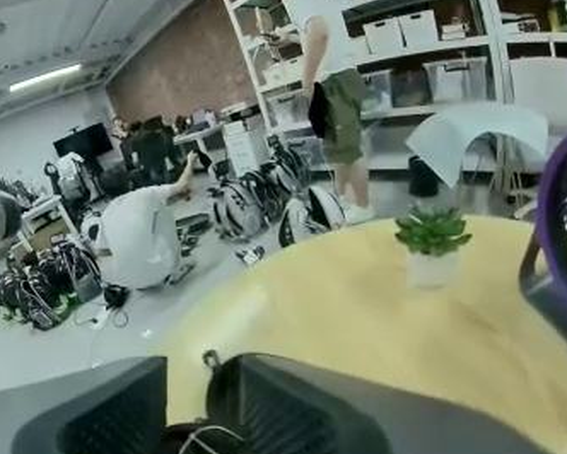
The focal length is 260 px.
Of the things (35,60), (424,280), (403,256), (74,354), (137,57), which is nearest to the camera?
(424,280)

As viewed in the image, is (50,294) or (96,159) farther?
(96,159)

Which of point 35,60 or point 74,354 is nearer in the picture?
point 74,354

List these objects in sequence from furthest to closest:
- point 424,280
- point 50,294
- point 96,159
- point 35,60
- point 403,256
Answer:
point 96,159 > point 35,60 > point 50,294 > point 403,256 > point 424,280

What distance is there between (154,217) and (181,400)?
53.72 inches

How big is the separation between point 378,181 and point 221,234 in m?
1.42

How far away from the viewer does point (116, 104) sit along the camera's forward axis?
4.53 meters

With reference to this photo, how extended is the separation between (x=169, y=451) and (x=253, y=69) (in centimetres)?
267.0

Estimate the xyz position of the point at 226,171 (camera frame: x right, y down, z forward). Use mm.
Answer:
(-392, -397, 1774)

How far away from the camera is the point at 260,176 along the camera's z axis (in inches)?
77.95

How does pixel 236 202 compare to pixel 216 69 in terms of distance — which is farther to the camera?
pixel 216 69

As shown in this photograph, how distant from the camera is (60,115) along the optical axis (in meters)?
3.53

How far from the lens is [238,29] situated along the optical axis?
203.6cm

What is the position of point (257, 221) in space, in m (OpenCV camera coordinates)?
(-0.190, -0.044, 1.896)

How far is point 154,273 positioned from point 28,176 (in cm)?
437.5

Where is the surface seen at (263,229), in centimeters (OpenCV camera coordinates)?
(-14.4, 1.9, 196.0)

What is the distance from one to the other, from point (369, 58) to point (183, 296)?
6.789ft

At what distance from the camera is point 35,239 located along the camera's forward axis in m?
1.72

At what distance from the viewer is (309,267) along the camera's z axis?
1.144ft

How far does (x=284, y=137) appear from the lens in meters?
2.52

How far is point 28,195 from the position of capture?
7.221 feet

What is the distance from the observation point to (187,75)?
334.1cm

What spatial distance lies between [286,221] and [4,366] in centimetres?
214.6
